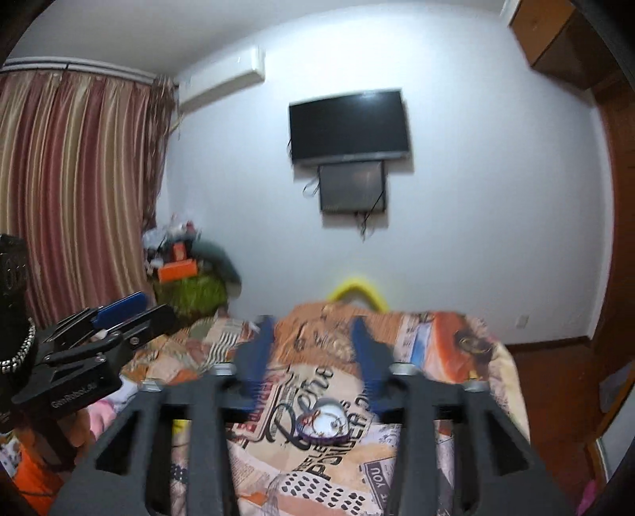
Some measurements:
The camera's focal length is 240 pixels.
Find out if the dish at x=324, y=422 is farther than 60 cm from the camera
no
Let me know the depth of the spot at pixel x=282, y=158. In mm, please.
around 1566 mm
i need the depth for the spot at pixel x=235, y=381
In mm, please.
around 71 mm
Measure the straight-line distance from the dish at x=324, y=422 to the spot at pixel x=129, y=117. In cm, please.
around 242.5 cm
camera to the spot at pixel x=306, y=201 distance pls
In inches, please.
around 62.1 in
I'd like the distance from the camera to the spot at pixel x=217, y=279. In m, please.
around 1.833 m
